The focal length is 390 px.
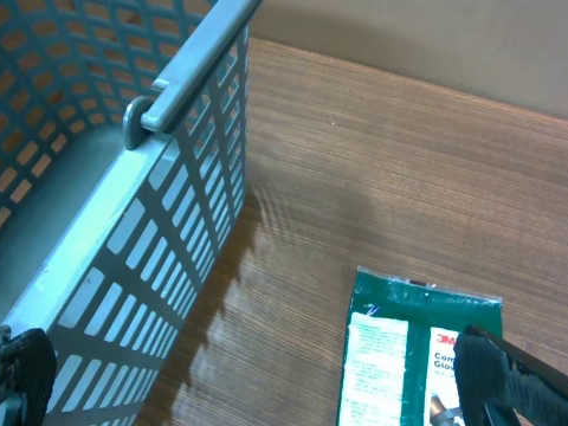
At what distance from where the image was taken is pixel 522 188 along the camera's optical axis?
44.3 cm

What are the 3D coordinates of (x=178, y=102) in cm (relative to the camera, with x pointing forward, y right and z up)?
(15.3, -4.3, 4.5)

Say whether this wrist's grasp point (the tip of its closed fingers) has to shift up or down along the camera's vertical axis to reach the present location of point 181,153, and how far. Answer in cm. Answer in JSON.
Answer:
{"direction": "up", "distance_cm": 6.6}

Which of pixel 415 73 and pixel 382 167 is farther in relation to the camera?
pixel 415 73

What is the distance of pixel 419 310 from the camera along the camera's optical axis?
1.244 ft

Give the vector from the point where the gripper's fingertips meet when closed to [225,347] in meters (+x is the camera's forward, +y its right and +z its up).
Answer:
(0.279, -0.050, -0.098)

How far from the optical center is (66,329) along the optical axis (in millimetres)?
151

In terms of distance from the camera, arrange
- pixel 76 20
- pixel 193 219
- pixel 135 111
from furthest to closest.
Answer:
1. pixel 76 20
2. pixel 193 219
3. pixel 135 111

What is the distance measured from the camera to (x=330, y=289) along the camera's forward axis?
0.397m

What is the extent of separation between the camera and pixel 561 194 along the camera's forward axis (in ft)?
1.437

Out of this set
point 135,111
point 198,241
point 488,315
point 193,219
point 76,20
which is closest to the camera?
point 135,111

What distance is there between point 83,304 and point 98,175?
323mm

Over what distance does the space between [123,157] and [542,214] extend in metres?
0.439

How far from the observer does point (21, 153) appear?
417 millimetres

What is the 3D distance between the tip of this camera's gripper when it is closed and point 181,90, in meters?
0.109

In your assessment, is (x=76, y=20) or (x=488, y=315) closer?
(x=76, y=20)

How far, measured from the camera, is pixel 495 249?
412 mm

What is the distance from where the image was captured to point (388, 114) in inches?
19.70

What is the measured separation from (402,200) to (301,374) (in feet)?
0.717

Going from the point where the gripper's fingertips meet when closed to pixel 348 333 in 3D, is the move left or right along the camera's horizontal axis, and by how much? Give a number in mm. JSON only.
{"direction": "right", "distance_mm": 69}

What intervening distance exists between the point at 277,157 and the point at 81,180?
9.27 inches

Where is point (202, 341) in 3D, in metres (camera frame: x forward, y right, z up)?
(0.377, -0.081, -0.128)

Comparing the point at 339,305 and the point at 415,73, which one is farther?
the point at 415,73

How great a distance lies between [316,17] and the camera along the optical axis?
51.3cm

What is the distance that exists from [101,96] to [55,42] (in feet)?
0.235

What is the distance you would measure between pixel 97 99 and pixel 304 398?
38.1 centimetres

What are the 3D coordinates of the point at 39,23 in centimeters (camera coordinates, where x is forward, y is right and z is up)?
(33.4, -22.4, 17.5)
